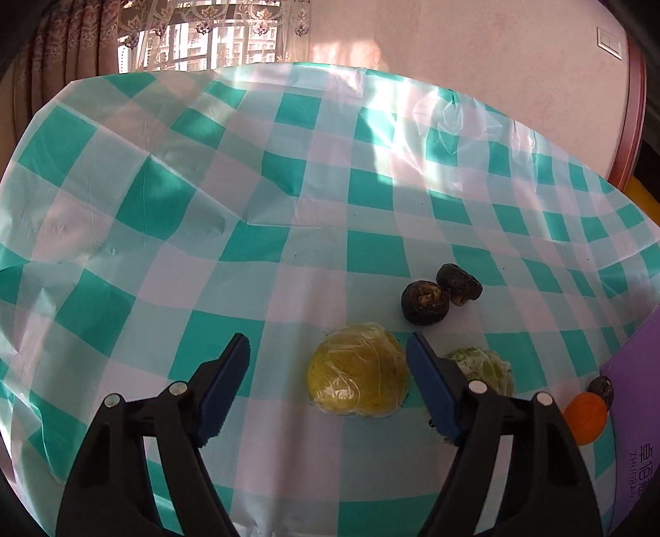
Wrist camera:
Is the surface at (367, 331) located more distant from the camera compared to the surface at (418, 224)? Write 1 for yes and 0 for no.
0
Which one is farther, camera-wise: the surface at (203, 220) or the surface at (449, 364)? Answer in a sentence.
The more distant is the surface at (203, 220).
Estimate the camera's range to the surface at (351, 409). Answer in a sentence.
I'd estimate 12.1cm.
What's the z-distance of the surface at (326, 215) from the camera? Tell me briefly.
About 27.2cm.
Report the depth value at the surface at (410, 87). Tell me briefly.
Around 29.4cm.
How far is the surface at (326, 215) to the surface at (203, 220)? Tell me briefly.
Best guess: 13.0cm.
